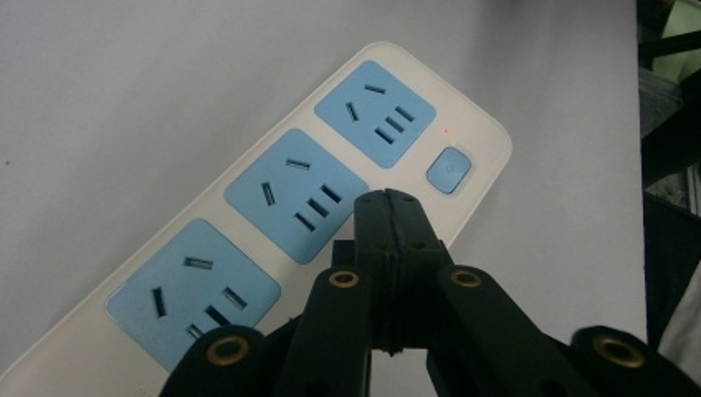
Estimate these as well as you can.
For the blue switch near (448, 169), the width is 11mm.
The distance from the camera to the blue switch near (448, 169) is 125mm.
